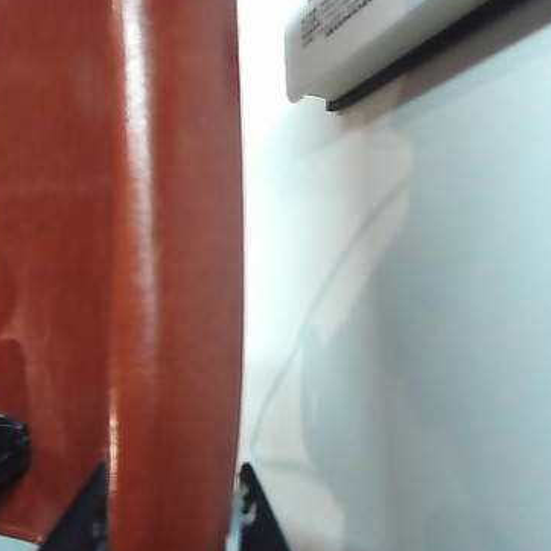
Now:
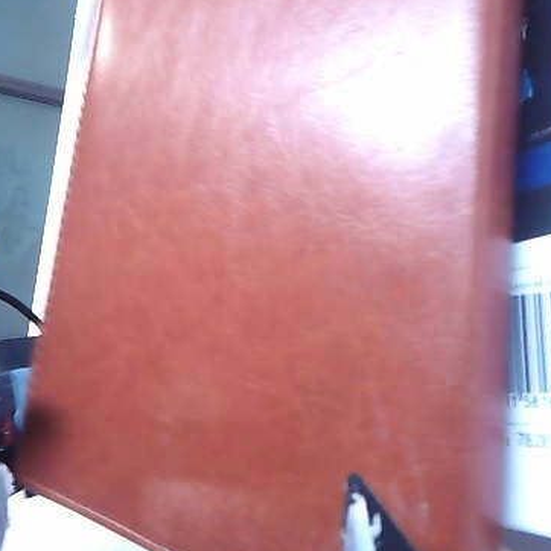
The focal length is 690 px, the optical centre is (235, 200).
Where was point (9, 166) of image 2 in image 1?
hidden
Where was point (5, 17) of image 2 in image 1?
out of view
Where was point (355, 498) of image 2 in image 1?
on the gripper
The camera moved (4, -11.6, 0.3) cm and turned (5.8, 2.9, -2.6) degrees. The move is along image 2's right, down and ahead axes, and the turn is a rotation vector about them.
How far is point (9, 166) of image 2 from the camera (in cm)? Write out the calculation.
Match in image 1: hidden, so can't triangulate
Depth: about 221.1 cm
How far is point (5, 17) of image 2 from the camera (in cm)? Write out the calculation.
Match in image 1: out of view, so can't triangulate
Depth: about 230.8 cm
